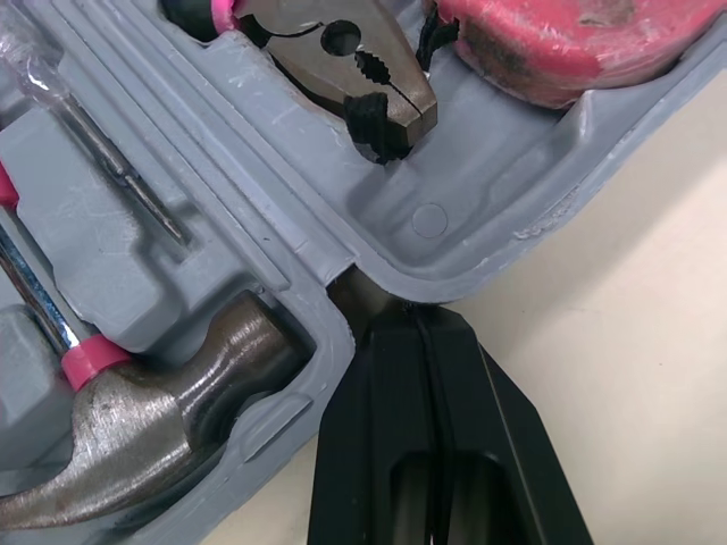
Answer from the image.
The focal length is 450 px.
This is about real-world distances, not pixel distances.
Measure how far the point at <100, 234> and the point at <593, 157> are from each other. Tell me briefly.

Approximately 10.4 cm.

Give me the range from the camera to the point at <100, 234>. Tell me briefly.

The camera is 9.5 cm from the point at <100, 234>.

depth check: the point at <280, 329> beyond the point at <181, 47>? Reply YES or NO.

NO

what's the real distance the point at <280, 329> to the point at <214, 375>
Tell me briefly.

About 1.5 cm, straight-line.

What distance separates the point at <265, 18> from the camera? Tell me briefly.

10.6 cm, roughly.

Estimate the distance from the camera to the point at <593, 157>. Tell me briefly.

The camera is 8.8 cm from the point at <593, 157>.

